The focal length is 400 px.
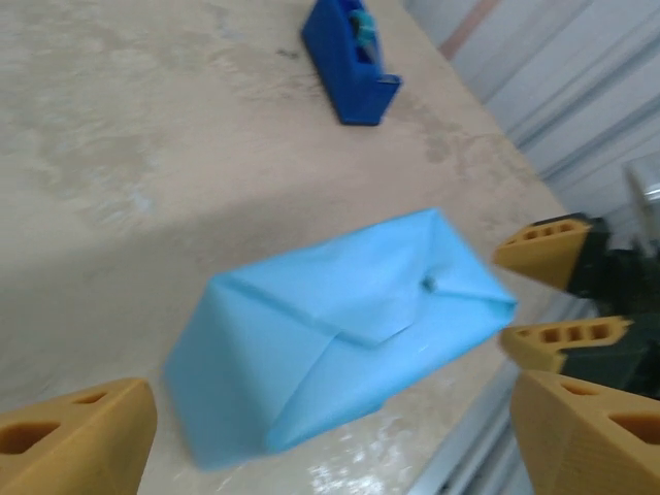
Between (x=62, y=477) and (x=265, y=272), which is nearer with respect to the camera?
(x=62, y=477)

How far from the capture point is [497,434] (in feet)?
1.24

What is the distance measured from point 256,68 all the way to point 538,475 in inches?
18.04

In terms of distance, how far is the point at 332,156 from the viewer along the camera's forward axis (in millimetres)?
444

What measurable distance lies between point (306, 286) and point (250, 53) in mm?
376

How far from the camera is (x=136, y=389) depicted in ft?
0.28

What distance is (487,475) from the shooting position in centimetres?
35.2

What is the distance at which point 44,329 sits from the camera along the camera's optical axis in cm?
25.2

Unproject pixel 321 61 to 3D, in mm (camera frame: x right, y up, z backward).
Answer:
(-6, 222, -484)

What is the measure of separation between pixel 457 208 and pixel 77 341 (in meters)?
0.42

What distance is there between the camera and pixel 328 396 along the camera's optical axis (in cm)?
15.5

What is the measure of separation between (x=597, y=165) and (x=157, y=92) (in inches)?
25.90

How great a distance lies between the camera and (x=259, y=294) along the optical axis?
16.7cm

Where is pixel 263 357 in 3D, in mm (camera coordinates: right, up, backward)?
(-24, -44, -156)

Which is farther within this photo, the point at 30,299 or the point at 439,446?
the point at 439,446

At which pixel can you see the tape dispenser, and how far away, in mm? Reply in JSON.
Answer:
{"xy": [350, 64], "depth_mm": 448}

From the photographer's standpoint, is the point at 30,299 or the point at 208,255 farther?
the point at 208,255

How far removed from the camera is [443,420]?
35.6 cm
